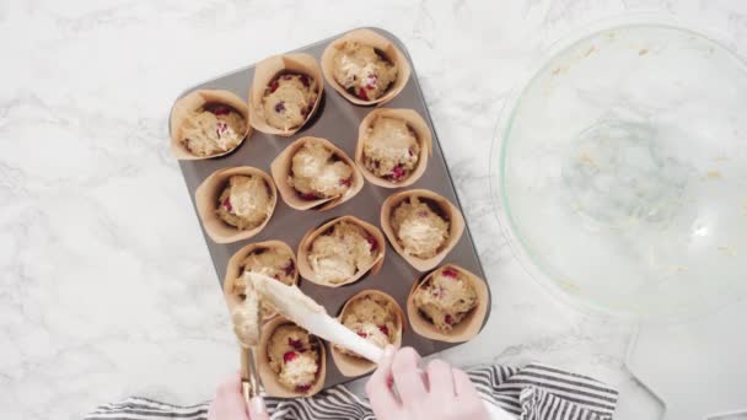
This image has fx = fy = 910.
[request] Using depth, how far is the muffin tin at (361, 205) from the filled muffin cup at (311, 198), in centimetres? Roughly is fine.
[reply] 5
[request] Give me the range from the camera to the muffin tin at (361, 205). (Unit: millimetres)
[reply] 977
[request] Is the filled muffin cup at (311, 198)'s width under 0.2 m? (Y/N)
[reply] Y
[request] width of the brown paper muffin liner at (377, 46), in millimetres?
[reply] 94
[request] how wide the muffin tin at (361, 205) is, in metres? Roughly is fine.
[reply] 0.28
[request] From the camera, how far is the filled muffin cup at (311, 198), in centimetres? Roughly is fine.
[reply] 97
